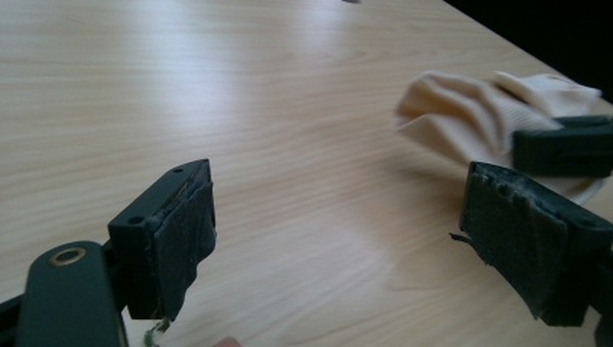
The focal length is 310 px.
which of the spot at pixel (560, 258) and the spot at pixel (224, 208) does the camera see from farther away
Answer: spot at pixel (224, 208)
which of the spot at pixel (495, 191) and the spot at pixel (120, 237) does the camera see from farther away
Answer: spot at pixel (495, 191)
which of the spot at pixel (545, 156) and the spot at pixel (7, 104) does the camera see from farther away
Answer: spot at pixel (7, 104)
I want to know how far the spot at pixel (356, 208) is from the camera. (in mm) Roughly is fine.
Answer: 189
Could you work out the distance between the spot at pixel (495, 191) and the spot at pixel (120, 237)? (in mm) Roughly is fine.
Answer: 91
